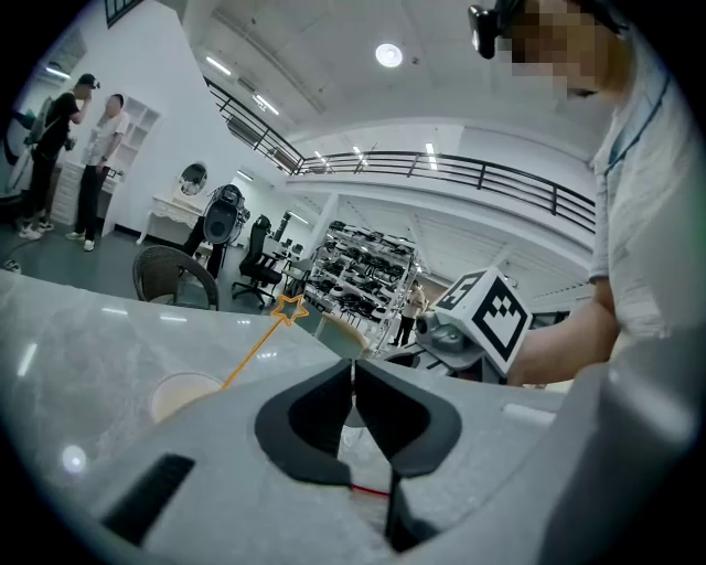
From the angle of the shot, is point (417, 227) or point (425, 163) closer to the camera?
point (425, 163)

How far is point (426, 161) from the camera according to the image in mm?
2670

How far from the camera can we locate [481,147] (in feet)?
7.589

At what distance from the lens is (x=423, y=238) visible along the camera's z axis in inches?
164.94

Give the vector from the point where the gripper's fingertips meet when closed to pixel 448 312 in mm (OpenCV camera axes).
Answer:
(76, -23, 24)

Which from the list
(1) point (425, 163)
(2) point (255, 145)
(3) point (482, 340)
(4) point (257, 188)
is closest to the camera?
(3) point (482, 340)

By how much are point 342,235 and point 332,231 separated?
278 mm

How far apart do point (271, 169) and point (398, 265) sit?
14.668ft

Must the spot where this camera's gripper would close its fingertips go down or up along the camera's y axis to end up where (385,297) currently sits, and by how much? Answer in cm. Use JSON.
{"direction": "down", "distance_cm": 25.1}

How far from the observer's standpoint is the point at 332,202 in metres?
3.348

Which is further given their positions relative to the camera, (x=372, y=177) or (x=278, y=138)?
(x=278, y=138)

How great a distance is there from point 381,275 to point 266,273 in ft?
5.725

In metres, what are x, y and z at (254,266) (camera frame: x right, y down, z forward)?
(-1.294, -0.157, 1.986)

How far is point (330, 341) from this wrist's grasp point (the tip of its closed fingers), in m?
0.942

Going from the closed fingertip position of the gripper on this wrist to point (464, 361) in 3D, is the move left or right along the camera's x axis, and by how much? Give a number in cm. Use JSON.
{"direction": "right", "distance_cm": 7.7}

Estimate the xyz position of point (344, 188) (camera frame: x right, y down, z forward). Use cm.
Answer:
(-18.7, -194.5, 331.9)

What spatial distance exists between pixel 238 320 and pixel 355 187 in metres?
3.438

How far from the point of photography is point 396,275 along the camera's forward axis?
2.575m

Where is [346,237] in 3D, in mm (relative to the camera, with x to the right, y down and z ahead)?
(-125, -782, 3133)

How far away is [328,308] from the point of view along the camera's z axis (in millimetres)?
3301

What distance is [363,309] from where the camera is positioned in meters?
2.802

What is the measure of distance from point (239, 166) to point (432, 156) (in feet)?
12.015

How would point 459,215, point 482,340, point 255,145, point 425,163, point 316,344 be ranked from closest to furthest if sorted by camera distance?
point 482,340
point 316,344
point 459,215
point 425,163
point 255,145

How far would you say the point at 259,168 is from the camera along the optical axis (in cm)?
376.8

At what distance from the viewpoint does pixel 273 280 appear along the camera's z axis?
211.1cm

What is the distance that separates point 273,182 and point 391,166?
134.24 inches

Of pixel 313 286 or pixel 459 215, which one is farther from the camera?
pixel 313 286
